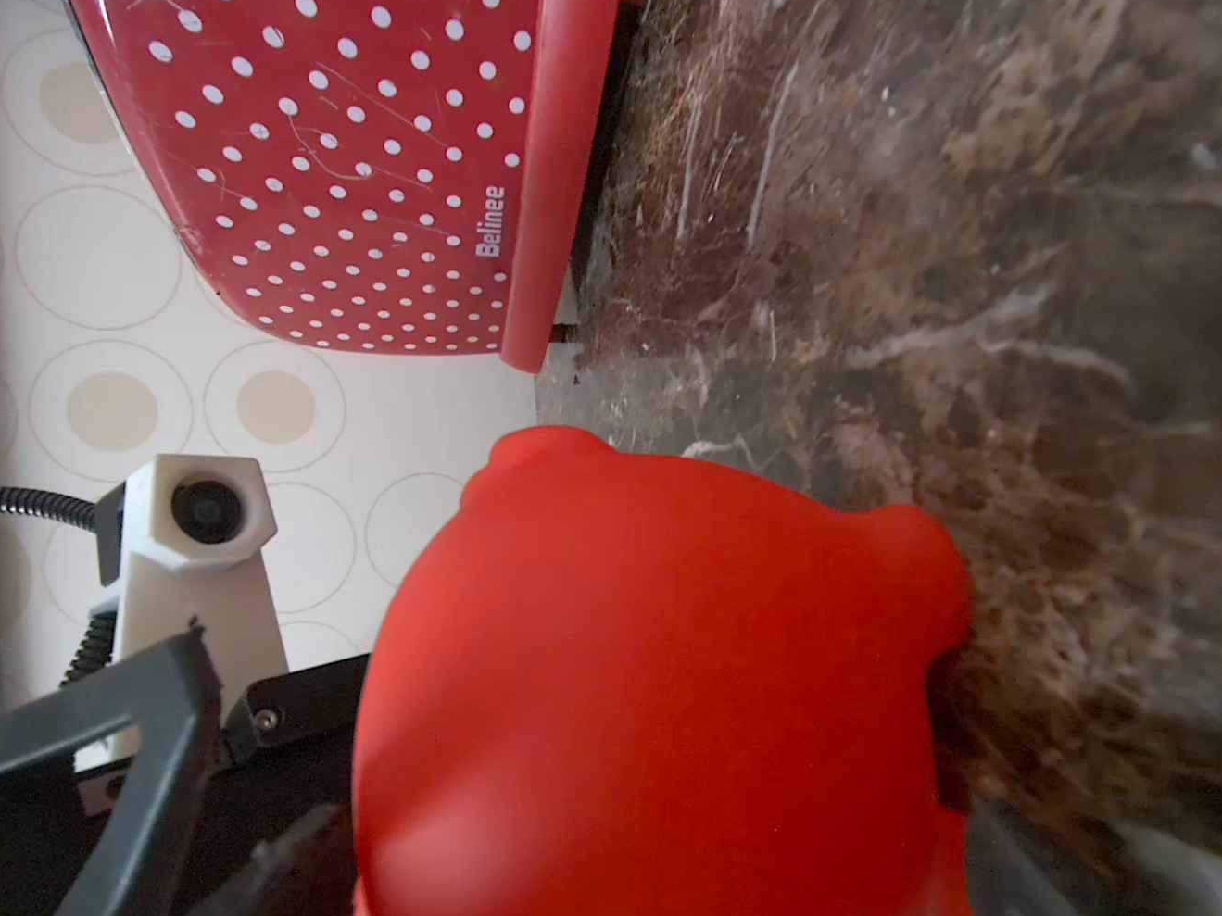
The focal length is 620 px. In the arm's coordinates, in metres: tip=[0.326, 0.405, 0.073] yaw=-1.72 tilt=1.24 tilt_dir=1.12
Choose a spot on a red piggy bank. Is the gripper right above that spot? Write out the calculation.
Red piggy bank: pixel (661, 844)
Spot straight below the gripper: (665, 835)
Error right in the image: about 0.014 m
Error up in the image: about 0.010 m
Image right, in the arm's axes = (cos(yaw), sin(yaw)) = (cos(-1.72), sin(-1.72)) = (-0.149, -0.989)
Image up, in the arm's axes = (-sin(yaw), cos(yaw)) = (0.989, -0.149)
Move = error right * image right + error up * image up = 0.014 * (-0.149, -0.989) + 0.010 * (0.989, -0.149) = (0.008, -0.015) m
Goal = tip + move = (0.326, 0.405) + (0.008, -0.015) = (0.334, 0.390) m
Length of the move = sqrt(0.008^2 + (-0.015)^2) = 0.017 m
Lined up (within 0.02 m)? 0.017 < 0.02, so yes
